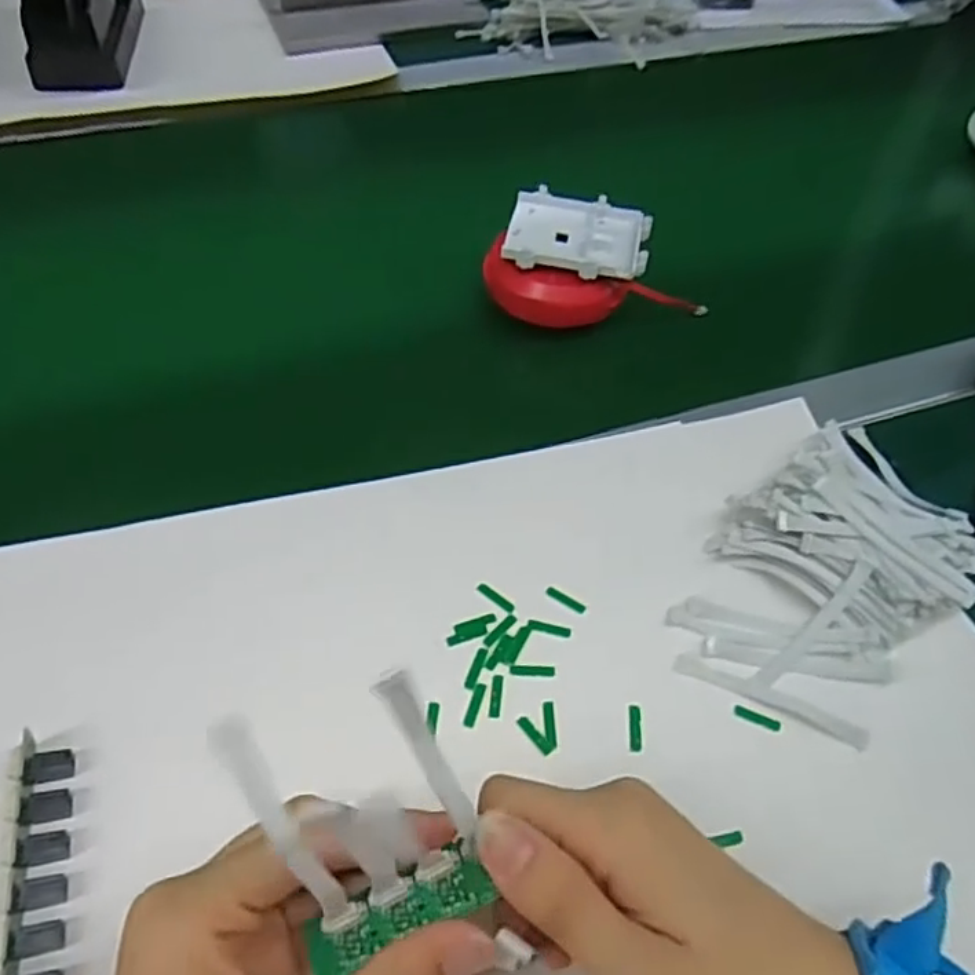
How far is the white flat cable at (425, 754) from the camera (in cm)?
23.1
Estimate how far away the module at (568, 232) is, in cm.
50.5
